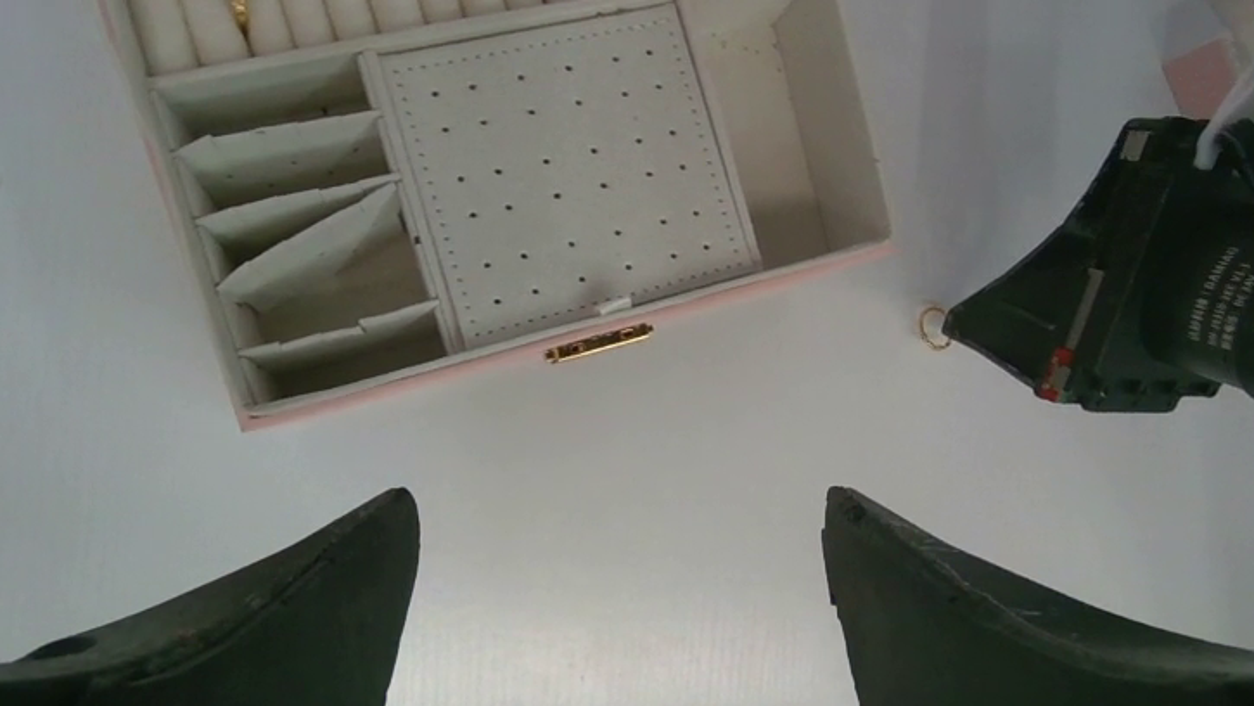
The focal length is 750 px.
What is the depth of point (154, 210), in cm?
28.2
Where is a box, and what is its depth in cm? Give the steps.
Position in the image: (467, 189)
Edges: (169, 215), (857, 64)
Apparent size = √((857 − 169)² + (215 − 64)²) = 704 px
Physical size ≈ 22.6 cm
Distance = focal length × physical size / apparent size = 750 × 22.6 / 704 = 24.1 cm
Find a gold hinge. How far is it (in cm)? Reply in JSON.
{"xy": [630, 336], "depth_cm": 25.1}
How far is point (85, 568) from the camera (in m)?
0.280
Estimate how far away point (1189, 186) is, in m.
0.232
